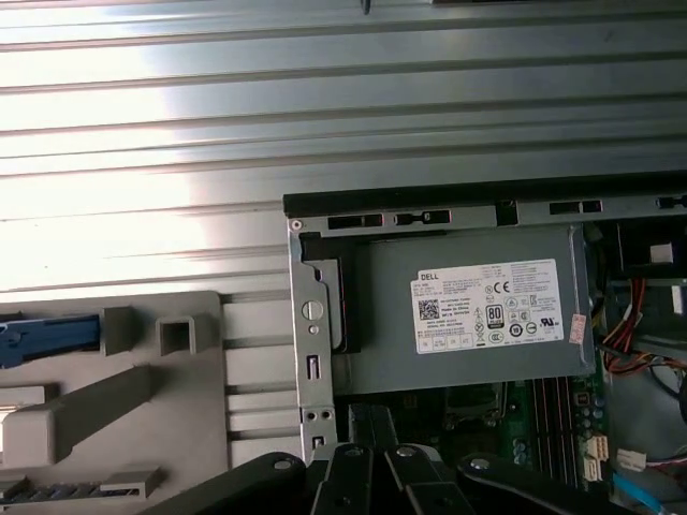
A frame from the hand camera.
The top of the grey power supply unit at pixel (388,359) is 158 millimetres above the table.
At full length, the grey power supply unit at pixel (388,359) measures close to 120 millimetres.
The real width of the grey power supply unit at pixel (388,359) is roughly 77 millimetres.
